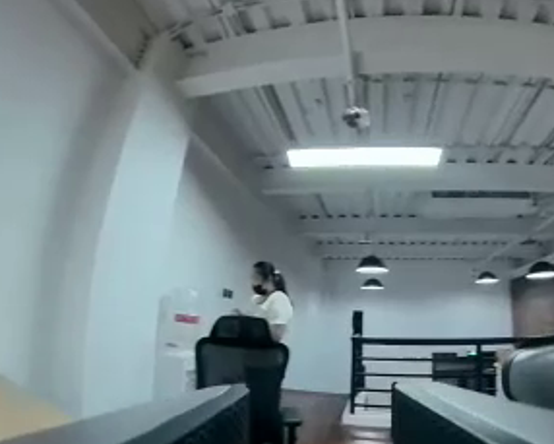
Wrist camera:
Prompt: Judging from the image, how far is pixel (336, 140) from pixel (200, 210), in meters?
Response: About 1.49 m

Prompt: the camera and pixel (258, 198) less than 4.8 m apart?
Response: Yep

Prompt: Is it more than 2 m from the camera to pixel (320, 342)?
Response: Yep

Prompt: How distant is pixel (345, 429) from pixel (471, 159), in meters?
Response: About 3.09 m

Prompt: Would you say pixel (520, 111) or pixel (471, 159) is farther from the camera?
Response: Pixel (471, 159)

